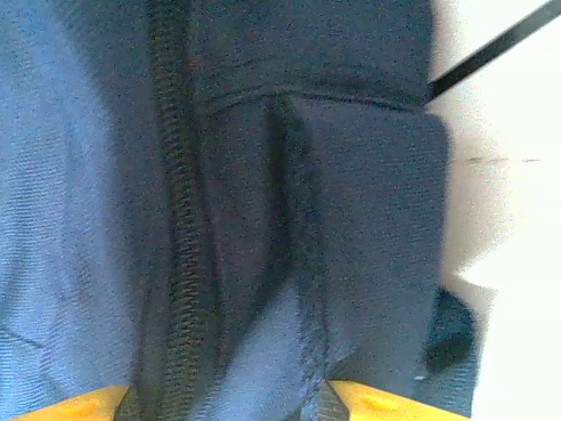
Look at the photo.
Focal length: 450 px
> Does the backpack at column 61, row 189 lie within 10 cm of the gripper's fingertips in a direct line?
yes
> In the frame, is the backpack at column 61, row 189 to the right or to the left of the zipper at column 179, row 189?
left
